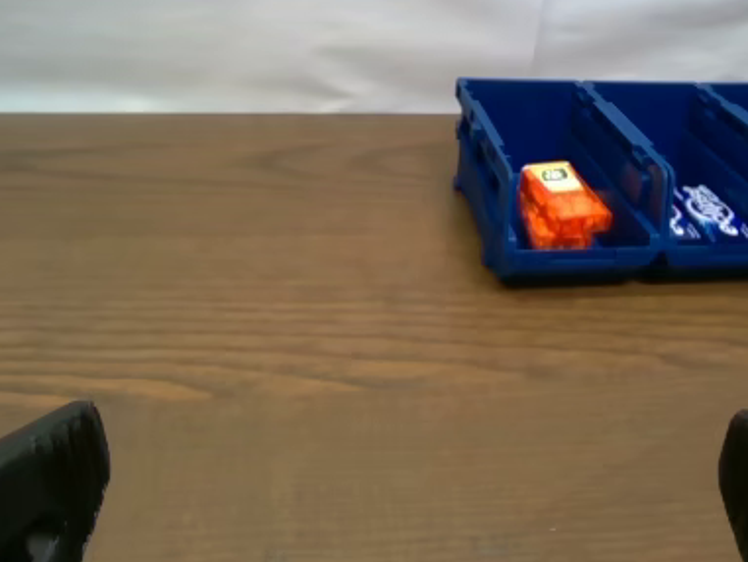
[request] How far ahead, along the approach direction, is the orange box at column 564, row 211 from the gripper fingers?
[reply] That'd be 29.1 cm.
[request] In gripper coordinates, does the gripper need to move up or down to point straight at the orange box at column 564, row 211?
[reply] It's down.
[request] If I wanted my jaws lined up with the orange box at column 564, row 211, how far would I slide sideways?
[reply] Close to 8.3 cm right.
